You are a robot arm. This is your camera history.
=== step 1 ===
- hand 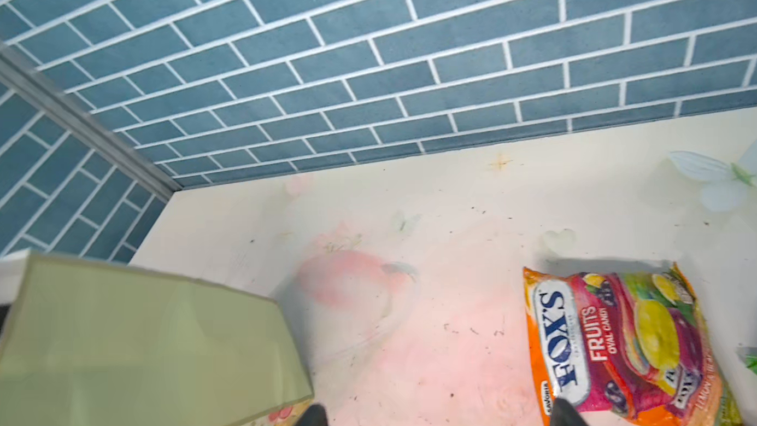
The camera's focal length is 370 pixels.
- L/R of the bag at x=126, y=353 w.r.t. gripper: left
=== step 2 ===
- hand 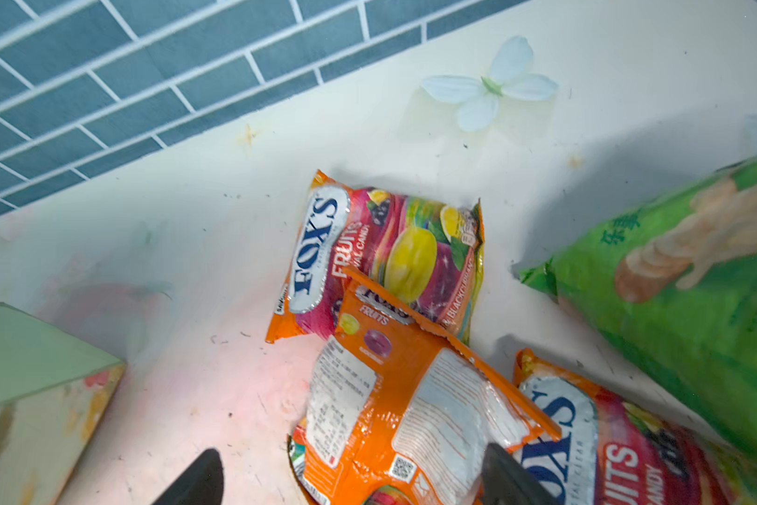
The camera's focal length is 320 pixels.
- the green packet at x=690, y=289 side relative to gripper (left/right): right
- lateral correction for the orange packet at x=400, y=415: right
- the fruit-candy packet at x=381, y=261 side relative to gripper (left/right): right
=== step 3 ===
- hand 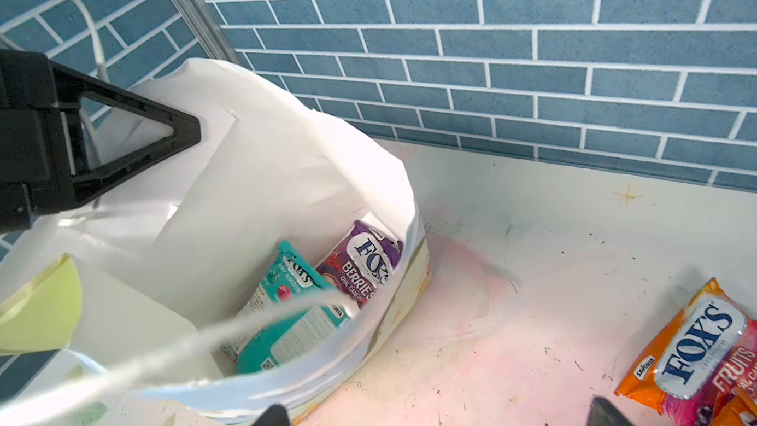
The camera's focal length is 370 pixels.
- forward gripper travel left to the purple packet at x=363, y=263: 24.6 centimeters
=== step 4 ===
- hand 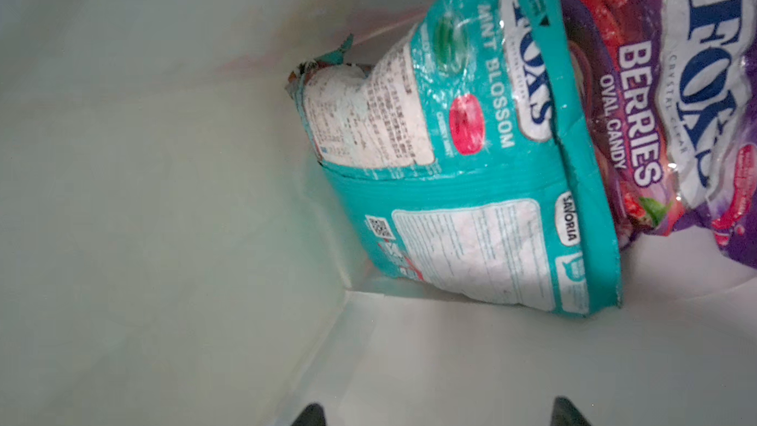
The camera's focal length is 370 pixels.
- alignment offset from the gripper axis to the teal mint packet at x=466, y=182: 1.6 centimeters right, then 2.8 centimeters up
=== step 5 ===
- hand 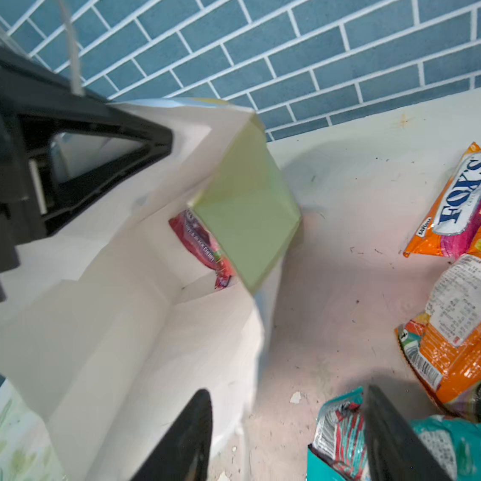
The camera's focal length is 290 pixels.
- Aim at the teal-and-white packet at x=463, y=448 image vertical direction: down
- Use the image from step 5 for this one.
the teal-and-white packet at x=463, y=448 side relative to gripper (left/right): right
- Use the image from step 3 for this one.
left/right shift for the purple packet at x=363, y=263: 6.5 centimeters left
